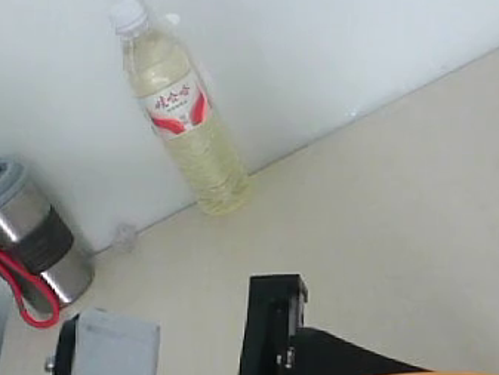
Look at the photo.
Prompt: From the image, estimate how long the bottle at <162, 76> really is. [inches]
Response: 9.2 in

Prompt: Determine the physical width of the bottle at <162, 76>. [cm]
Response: 5.8 cm

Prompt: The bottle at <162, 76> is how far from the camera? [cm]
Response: 67.4 cm

